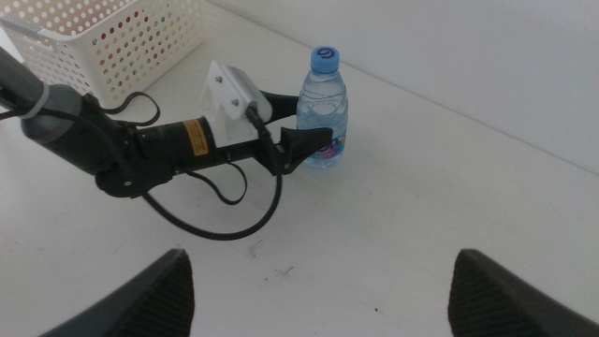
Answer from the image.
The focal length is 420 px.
<question>how far r the fingers from the bottle at column 322, row 107</question>
<answer>Something like 38 cm.</answer>
